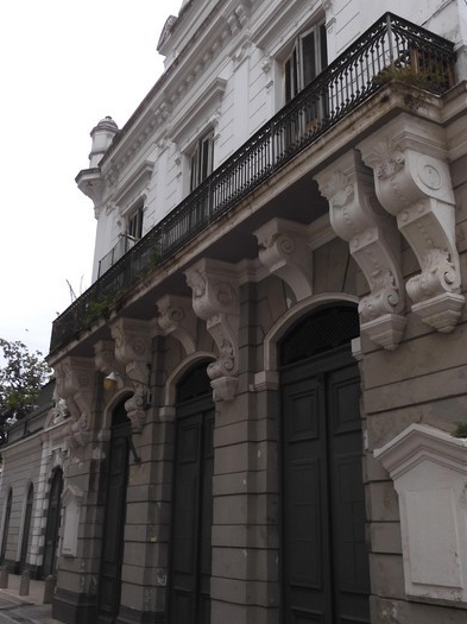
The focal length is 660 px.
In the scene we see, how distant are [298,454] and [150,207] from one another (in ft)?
28.4

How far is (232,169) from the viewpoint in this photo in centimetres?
1021

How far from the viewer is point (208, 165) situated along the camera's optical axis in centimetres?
1368

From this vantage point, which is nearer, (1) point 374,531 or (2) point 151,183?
(1) point 374,531

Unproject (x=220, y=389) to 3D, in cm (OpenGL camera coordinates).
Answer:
(-20, -118, -1028)

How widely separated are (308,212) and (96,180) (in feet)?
40.0

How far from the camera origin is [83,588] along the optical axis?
47.1ft

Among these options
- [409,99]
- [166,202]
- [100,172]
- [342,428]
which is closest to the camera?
[409,99]

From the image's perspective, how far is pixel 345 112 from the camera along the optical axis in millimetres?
7291

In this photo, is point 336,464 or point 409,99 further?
point 336,464

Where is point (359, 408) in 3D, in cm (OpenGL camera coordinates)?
(156, -118, -832)

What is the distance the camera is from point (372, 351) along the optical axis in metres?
7.64

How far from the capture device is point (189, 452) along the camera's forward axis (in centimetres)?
1186

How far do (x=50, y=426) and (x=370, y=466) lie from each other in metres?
19.0

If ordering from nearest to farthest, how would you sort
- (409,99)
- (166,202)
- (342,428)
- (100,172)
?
1. (409,99)
2. (342,428)
3. (166,202)
4. (100,172)

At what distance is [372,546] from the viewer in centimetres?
718

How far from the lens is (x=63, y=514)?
16355mm

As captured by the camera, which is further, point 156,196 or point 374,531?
point 156,196

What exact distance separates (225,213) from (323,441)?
3.36 meters

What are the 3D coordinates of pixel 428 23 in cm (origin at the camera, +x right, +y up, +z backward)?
(245, 363, -814)

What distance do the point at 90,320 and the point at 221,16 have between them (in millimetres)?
6760

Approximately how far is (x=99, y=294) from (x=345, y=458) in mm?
8122

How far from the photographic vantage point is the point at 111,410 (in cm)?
1542
